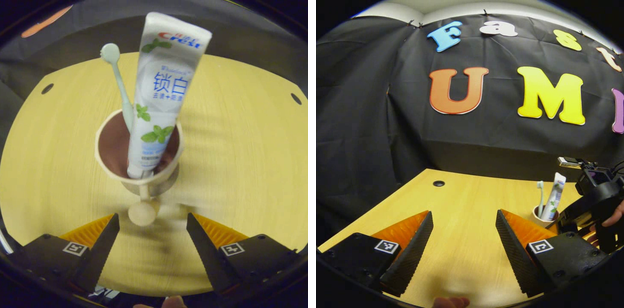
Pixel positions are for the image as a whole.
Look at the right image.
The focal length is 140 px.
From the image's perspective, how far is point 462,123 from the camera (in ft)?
2.017

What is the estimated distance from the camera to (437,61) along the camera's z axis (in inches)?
22.77

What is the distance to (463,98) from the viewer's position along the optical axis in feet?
1.944

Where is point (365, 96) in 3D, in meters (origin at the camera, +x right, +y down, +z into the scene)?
(-0.524, -0.334, 0.475)

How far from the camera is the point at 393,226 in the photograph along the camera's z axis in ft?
0.311

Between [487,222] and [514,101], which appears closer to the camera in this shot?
[487,222]

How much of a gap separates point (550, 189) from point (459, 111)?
0.598 m

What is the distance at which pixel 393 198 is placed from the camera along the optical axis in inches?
15.24

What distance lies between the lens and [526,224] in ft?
0.339

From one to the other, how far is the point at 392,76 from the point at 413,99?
24.6cm

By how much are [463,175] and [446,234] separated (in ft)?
1.255

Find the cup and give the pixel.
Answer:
(542,217)

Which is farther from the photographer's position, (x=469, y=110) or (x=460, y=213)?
(x=469, y=110)

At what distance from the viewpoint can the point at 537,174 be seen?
60.8 cm

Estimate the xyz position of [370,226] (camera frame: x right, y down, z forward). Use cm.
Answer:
(-26.5, 22.0, 23.8)

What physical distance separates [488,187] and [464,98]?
1.536ft

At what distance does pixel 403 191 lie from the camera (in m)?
0.446

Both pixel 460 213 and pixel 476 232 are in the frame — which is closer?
pixel 476 232
